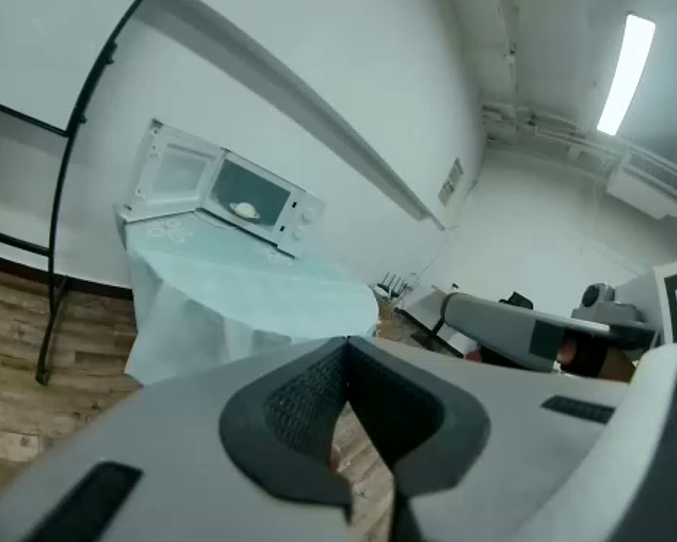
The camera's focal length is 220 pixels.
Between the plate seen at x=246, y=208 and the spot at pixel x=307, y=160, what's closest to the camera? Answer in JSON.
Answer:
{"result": "plate seen at x=246, y=208"}
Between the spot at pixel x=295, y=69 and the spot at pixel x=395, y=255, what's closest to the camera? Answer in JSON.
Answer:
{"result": "spot at pixel x=295, y=69"}
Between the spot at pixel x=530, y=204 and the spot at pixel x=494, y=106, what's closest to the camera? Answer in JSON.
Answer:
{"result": "spot at pixel x=494, y=106"}
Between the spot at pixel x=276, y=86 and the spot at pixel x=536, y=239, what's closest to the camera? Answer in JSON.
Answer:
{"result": "spot at pixel x=276, y=86"}
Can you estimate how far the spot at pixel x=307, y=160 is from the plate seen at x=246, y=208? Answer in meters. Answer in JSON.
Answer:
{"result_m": 0.69}
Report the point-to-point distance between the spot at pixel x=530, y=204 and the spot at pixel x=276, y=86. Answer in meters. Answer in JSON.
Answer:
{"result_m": 3.25}
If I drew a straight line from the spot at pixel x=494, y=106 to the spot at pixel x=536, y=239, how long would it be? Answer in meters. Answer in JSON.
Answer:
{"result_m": 1.78}
